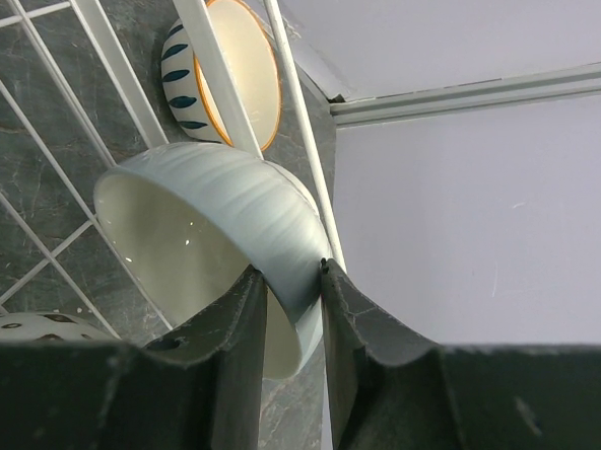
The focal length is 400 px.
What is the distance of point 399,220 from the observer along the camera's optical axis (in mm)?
597

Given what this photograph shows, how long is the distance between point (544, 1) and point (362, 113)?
0.952 ft

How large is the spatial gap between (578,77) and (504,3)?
0.199 metres

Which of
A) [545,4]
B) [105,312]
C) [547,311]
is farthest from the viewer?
[547,311]

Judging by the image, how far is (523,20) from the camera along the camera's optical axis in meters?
0.422

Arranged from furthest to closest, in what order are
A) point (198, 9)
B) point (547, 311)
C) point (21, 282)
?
point (547, 311) > point (21, 282) > point (198, 9)

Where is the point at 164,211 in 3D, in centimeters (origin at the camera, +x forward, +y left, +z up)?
(19.6, 6.7, 0.7)

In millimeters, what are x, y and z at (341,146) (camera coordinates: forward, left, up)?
(660, -68, 131)

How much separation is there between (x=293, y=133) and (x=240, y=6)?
0.675 feet

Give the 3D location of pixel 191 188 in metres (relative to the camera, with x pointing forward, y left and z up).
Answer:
(0.130, 0.036, 0.012)

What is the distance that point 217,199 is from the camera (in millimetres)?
130

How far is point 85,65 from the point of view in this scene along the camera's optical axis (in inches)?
9.19

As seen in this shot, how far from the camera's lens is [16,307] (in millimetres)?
197

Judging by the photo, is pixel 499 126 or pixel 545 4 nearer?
pixel 545 4

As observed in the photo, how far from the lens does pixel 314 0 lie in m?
0.404

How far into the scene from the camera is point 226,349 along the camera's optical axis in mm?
69

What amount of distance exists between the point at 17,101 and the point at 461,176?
1.745ft

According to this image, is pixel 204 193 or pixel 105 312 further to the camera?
pixel 105 312

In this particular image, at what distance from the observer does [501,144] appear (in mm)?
559

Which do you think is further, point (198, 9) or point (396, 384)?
point (198, 9)

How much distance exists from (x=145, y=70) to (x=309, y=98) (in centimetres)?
29.3

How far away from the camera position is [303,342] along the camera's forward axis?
0.475 ft

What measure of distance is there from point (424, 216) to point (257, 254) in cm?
49.6
